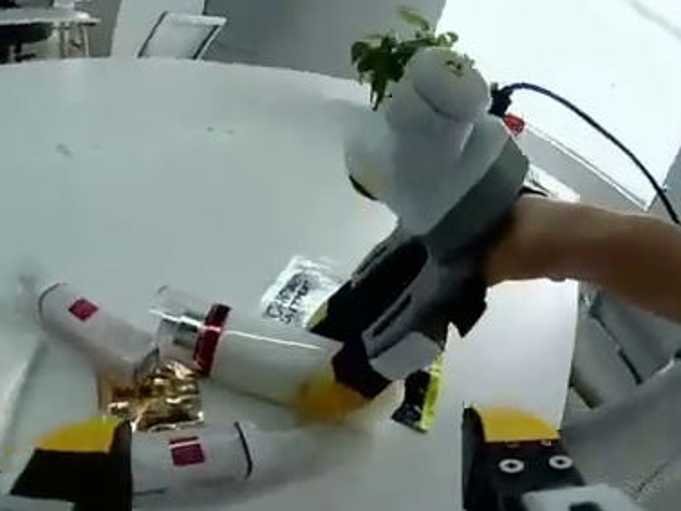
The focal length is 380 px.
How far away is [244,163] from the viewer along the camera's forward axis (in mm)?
496

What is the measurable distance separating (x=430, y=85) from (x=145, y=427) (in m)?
0.217

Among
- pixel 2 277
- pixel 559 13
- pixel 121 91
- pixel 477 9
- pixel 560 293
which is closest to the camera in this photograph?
pixel 2 277

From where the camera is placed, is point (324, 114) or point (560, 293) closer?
point (560, 293)

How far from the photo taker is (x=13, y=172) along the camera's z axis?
0.294 m

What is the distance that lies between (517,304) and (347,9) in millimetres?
2750

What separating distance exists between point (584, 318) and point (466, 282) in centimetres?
156.7

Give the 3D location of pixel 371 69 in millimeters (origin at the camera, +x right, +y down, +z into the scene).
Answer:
(95, -509, 960)

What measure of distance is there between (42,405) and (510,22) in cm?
271.6

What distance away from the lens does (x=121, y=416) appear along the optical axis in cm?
17.3

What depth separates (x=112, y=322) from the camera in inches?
7.44

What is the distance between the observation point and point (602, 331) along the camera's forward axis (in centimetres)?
133.4

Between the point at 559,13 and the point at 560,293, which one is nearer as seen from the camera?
the point at 560,293

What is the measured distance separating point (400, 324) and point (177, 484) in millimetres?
130

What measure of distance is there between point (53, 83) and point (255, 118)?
43.0cm

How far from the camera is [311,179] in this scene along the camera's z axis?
1.722 feet

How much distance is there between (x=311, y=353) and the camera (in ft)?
0.733

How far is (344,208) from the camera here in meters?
0.485

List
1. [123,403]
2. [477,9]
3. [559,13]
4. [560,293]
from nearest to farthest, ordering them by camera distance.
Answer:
[123,403]
[560,293]
[559,13]
[477,9]

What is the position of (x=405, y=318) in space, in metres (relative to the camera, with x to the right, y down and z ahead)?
(0.031, 0.029, 0.175)

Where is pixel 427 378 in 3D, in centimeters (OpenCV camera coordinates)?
(7.1, 9.9, 29.2)

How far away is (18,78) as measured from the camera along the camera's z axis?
0.509 metres

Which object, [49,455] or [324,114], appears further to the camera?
[324,114]
